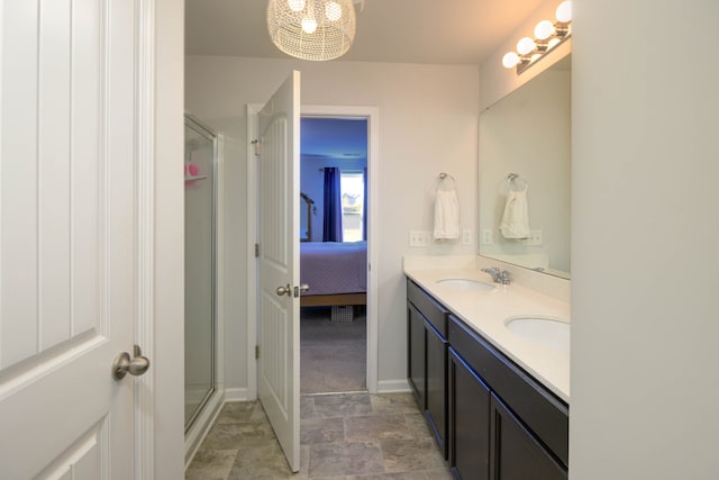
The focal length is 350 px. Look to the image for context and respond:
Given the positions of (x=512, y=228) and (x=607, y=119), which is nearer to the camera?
(x=607, y=119)

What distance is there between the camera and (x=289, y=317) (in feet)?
5.58

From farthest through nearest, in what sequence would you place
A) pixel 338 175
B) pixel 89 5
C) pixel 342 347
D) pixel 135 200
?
pixel 338 175 → pixel 342 347 → pixel 135 200 → pixel 89 5

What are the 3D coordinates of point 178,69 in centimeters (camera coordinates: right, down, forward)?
(-58, -55, 110)

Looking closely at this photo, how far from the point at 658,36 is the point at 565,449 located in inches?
30.5

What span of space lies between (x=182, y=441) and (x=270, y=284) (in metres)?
0.99

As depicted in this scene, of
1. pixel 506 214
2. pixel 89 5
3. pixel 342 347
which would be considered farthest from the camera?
pixel 342 347

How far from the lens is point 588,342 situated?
0.53 meters

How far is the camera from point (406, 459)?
176cm

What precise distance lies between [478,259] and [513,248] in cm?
44

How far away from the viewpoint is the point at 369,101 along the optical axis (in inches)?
95.3

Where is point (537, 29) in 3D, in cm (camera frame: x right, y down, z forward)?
(86, -102, 167)

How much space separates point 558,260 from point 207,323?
6.73 feet

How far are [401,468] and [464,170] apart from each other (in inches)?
74.1

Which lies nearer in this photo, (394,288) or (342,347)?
(394,288)

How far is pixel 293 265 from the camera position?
1.64 m

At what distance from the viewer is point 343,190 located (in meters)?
7.08

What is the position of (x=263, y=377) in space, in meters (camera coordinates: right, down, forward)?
(-0.63, 0.89, 2.25)

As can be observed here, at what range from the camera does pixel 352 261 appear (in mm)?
4031

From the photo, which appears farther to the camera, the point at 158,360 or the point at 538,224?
the point at 538,224

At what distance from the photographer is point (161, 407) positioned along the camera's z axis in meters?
1.04

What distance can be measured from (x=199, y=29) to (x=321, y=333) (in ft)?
9.38

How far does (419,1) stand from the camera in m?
1.76
